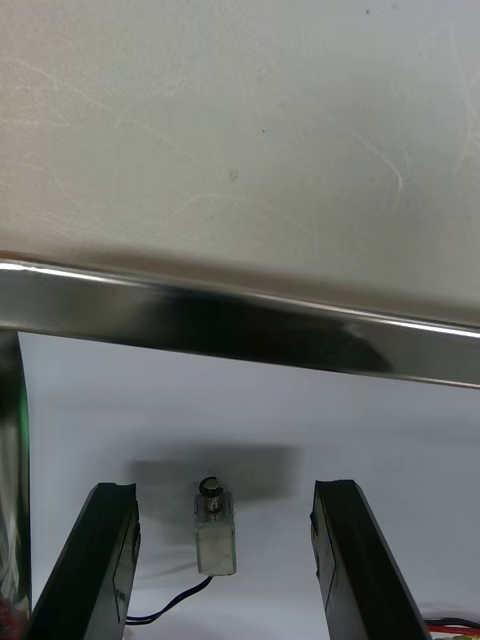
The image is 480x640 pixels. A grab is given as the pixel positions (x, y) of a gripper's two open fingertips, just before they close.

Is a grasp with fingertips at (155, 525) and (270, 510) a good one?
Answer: Yes

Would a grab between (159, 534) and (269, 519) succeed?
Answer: Yes

